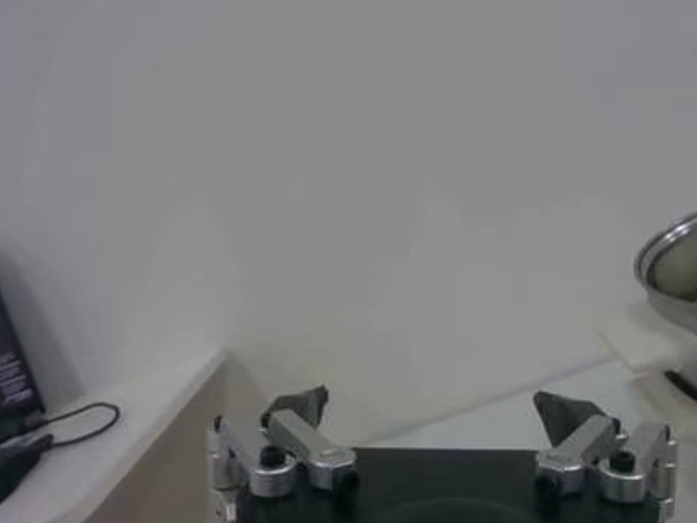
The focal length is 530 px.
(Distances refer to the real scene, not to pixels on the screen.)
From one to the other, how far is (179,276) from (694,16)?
72.1 centimetres

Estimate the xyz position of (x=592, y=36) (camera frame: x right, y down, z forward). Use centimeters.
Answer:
(29.3, -27.0, 60.6)

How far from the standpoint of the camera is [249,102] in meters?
0.682

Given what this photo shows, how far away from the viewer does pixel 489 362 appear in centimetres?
70.7

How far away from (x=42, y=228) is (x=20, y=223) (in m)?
0.030

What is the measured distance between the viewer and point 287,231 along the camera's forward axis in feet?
2.324

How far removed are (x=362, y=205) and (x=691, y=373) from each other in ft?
1.469

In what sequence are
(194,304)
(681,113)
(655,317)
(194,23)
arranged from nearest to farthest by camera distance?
1. (655,317)
2. (681,113)
3. (194,23)
4. (194,304)

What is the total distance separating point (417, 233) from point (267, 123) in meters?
0.234

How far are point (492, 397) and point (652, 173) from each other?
0.361 metres

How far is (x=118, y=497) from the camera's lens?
0.830 meters

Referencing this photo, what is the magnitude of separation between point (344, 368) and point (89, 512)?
359 millimetres

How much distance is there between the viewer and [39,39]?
0.702 meters

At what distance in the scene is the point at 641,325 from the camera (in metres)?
0.348

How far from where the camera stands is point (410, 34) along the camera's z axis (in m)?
0.638

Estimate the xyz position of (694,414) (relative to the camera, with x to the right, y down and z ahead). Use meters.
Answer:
(0.231, 0.102, 0.326)

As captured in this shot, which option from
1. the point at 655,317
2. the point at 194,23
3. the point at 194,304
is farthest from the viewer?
the point at 194,304

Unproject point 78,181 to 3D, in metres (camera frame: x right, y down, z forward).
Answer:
(-0.347, -0.103, 0.733)

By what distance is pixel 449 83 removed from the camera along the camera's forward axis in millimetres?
643

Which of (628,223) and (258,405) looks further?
(258,405)

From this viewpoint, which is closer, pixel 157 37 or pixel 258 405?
pixel 157 37

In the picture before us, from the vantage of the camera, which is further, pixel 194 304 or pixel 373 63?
pixel 194 304

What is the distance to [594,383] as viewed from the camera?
2.111 ft
